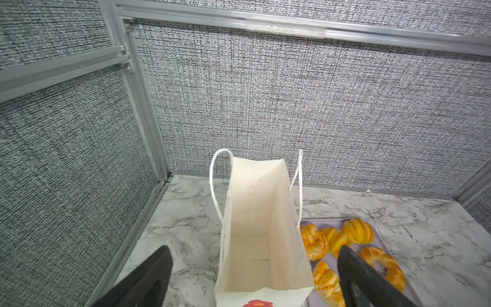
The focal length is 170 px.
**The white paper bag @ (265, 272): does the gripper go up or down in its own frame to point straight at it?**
down

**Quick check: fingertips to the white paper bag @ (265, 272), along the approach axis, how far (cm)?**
about 19.4 cm

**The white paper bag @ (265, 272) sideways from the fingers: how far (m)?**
right: 0.035 m

